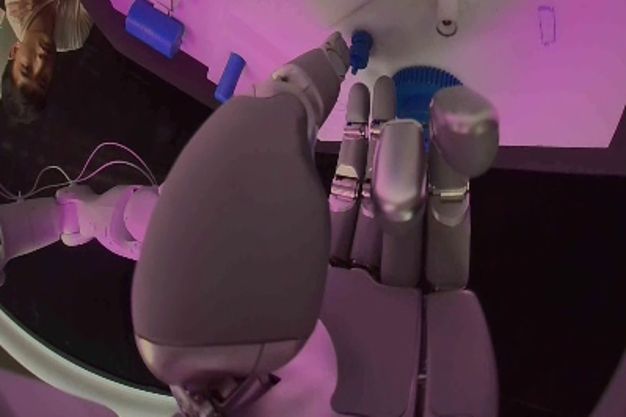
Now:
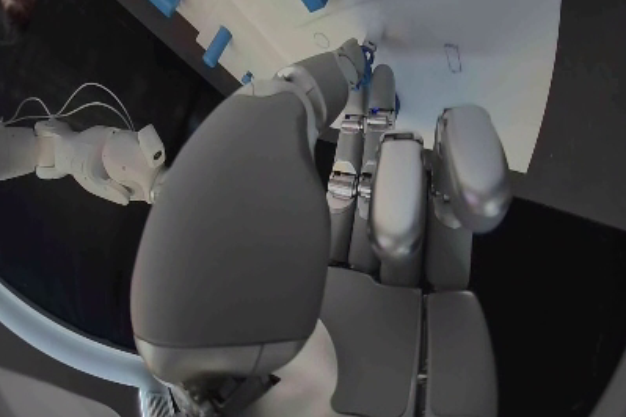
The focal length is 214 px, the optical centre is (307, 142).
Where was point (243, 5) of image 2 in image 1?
[255, 19]
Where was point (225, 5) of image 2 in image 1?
[232, 26]
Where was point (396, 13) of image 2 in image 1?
out of view
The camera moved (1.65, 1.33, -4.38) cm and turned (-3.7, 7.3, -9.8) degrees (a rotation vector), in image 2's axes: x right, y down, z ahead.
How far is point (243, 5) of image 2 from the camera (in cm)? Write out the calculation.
In image 1: (255, 19)
Lens distortion: too large to triangulate
Estimated depth ≈ 18.2 cm
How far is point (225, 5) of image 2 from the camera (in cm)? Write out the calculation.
In image 1: (232, 26)
Lens distortion: too large to triangulate
Estimated depth ≈ 18.6 cm
